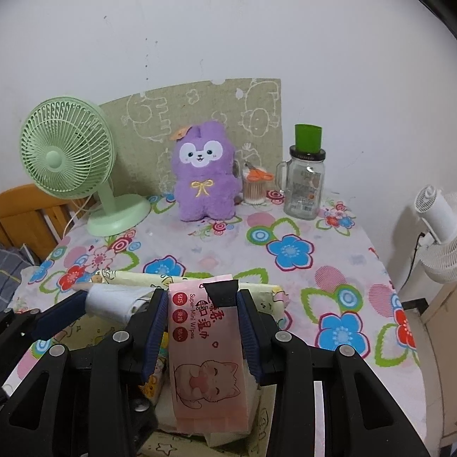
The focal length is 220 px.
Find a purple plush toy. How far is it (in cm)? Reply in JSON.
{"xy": [206, 189], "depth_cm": 41.0}
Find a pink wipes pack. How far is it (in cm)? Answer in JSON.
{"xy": [204, 346], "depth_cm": 10.3}
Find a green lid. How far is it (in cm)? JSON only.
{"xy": [307, 135], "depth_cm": 31.1}
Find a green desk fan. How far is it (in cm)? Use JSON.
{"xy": [67, 149], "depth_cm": 29.2}
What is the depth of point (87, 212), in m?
0.567
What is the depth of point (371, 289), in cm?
24.6
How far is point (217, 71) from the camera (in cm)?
36.5
